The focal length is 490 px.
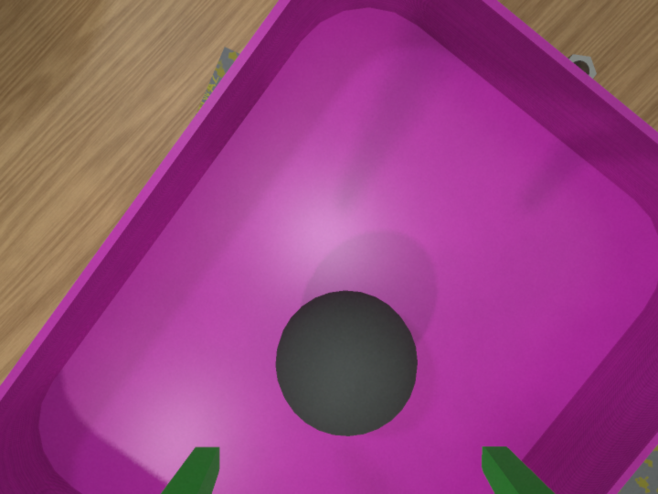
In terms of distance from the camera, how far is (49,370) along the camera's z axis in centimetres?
24.5

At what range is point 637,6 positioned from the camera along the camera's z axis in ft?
0.85

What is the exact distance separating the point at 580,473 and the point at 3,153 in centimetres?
33.1

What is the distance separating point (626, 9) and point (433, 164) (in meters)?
0.13

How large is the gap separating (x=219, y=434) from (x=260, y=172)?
0.14 meters

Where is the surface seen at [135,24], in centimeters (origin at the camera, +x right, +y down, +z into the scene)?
(-10.0, -11.5, 25.4)

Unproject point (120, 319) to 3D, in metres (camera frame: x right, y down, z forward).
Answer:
(-0.112, 0.039, 0.263)

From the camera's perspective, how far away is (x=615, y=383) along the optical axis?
0.25 metres

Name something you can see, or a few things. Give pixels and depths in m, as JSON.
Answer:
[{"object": "ball", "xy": [346, 363], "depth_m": 0.201}, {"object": "bin", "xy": [396, 207], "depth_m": 0.262}]

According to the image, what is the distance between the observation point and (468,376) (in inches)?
10.66

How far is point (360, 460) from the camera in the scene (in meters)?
0.27

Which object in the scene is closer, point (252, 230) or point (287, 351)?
point (287, 351)

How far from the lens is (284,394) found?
221 mm

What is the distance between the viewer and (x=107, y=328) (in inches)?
10.38

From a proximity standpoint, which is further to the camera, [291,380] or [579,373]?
[579,373]

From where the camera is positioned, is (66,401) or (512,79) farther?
(66,401)

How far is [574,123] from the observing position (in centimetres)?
23.4

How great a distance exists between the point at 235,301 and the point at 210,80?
0.12 m
